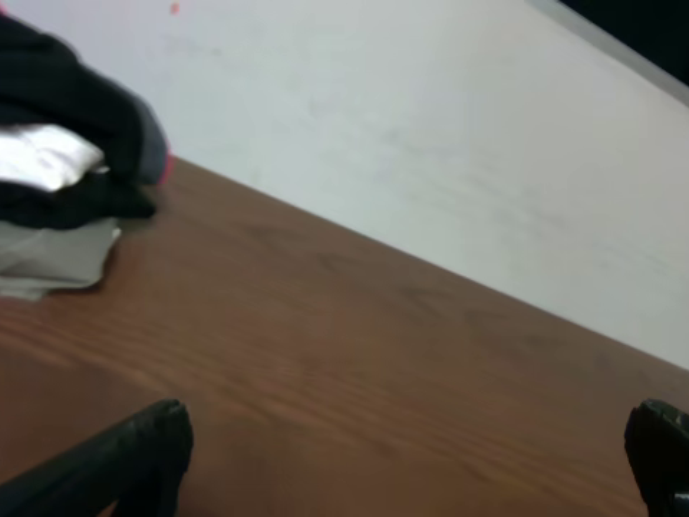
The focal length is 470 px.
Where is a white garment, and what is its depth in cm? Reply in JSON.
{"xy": [38, 157], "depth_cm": 30.9}
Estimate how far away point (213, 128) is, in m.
0.581
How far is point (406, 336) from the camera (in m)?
0.520
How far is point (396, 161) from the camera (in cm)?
61.9
